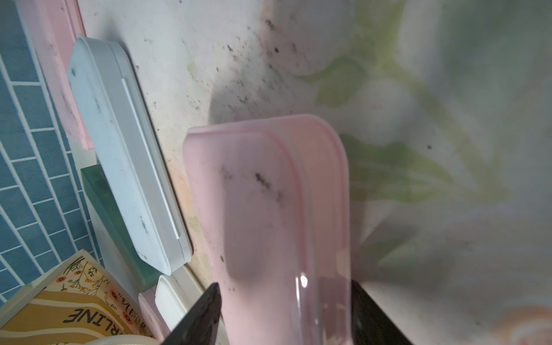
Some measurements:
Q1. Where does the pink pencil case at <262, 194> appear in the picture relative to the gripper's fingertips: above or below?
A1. above

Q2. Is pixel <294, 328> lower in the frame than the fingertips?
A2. yes

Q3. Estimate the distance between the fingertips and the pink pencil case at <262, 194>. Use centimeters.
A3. 5.1 centimetres

